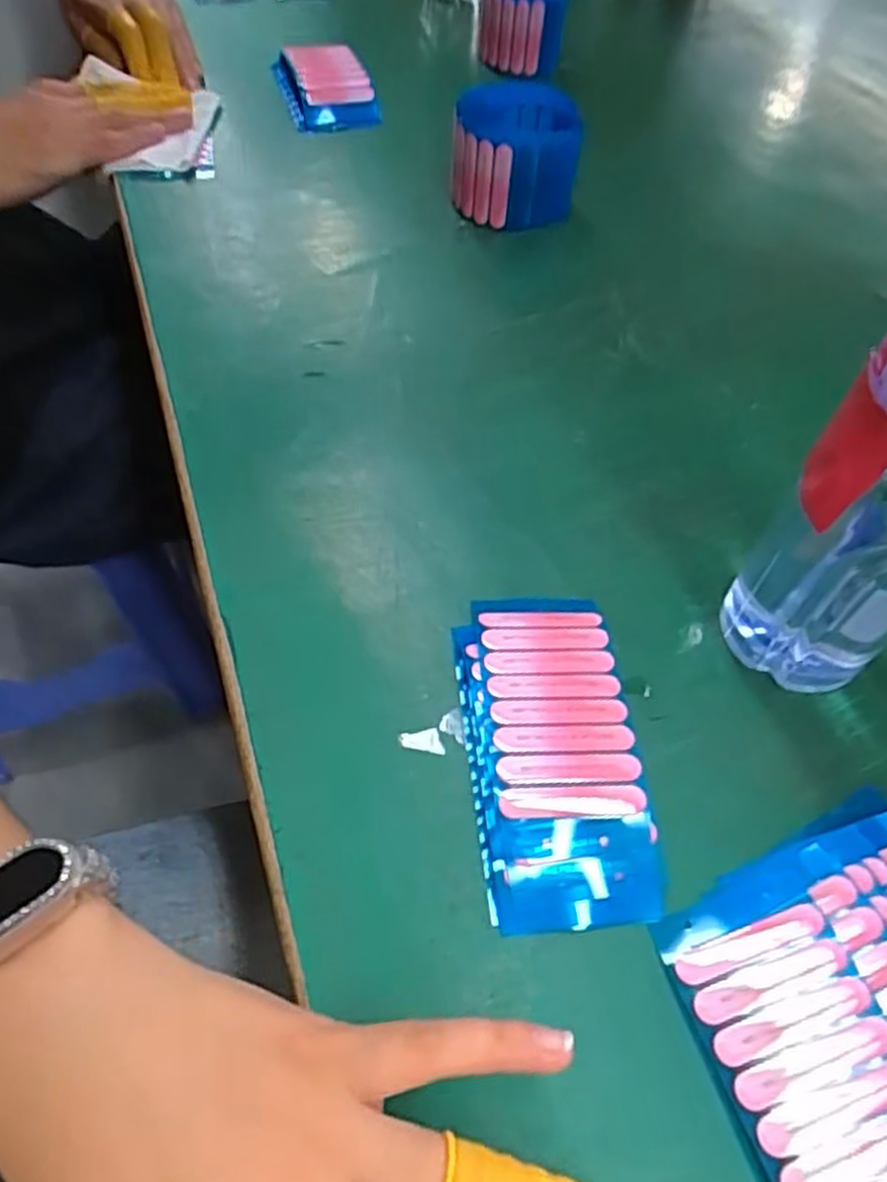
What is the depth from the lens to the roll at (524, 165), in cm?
50.1
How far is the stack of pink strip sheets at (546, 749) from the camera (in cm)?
29.3
